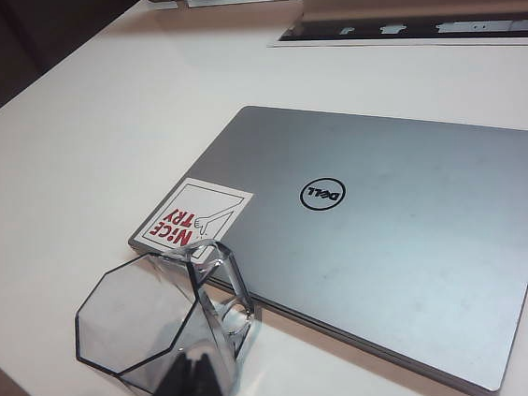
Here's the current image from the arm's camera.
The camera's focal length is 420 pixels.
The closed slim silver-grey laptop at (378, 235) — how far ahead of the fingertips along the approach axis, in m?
0.211 m along the approach axis.
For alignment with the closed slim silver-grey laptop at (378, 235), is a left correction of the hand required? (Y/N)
N
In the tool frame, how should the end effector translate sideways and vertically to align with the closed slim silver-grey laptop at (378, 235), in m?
It's 0.117 m right and 0.111 m down.
